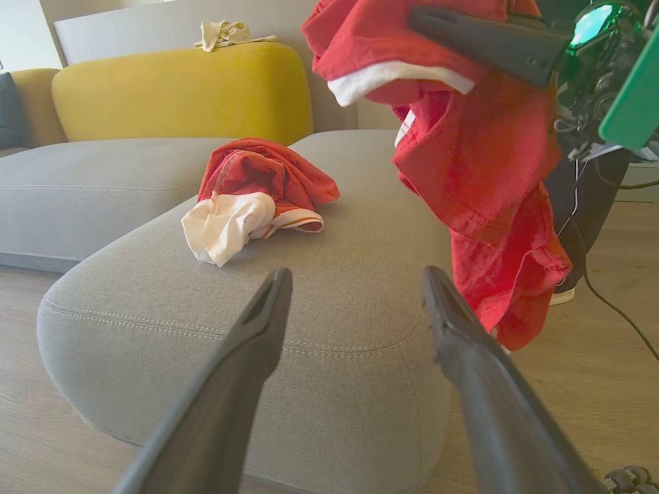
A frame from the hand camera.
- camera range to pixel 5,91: 136.9 cm
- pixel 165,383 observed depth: 41.2 cm
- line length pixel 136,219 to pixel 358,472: 80.8 cm
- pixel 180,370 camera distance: 39.6 cm
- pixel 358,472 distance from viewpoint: 37.5 cm
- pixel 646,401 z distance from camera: 58.0 cm
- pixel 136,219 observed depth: 90.2 cm
